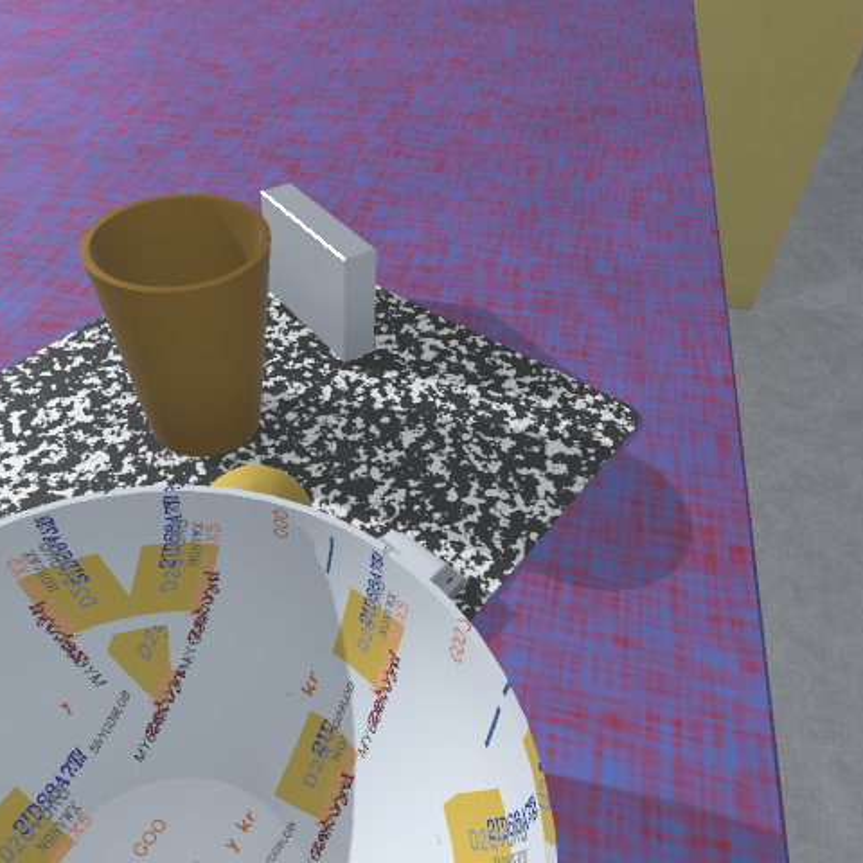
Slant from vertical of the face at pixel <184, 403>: 7°
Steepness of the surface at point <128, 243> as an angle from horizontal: 83°
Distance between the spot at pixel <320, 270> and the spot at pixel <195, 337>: 0.094 m
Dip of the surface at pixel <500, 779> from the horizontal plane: 74°
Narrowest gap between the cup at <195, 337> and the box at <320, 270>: 0.039 m
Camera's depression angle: 44°
